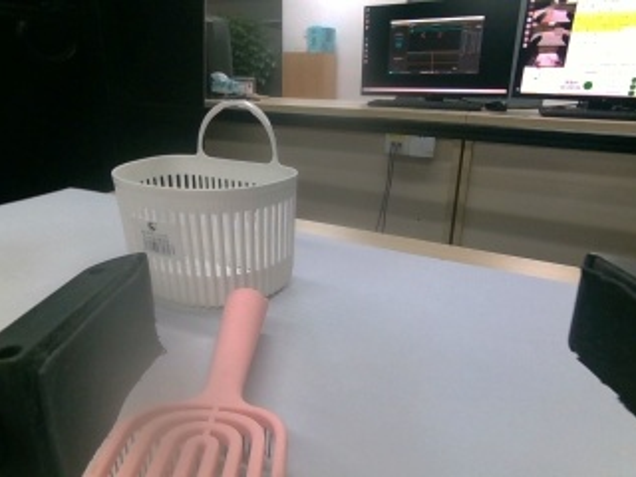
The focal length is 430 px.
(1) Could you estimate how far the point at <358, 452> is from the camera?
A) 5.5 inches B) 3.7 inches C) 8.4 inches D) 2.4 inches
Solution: C
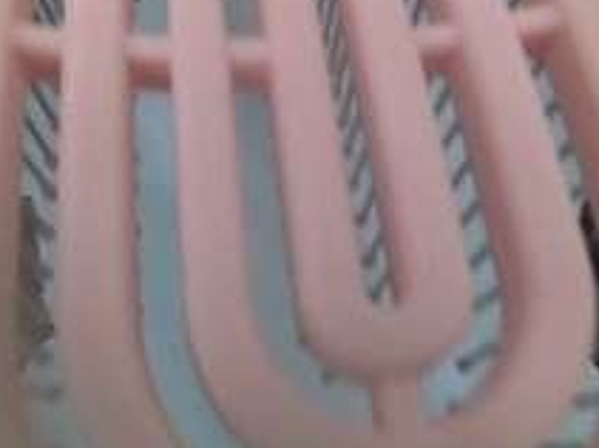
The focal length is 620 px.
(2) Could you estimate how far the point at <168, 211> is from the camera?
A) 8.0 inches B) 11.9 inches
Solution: A
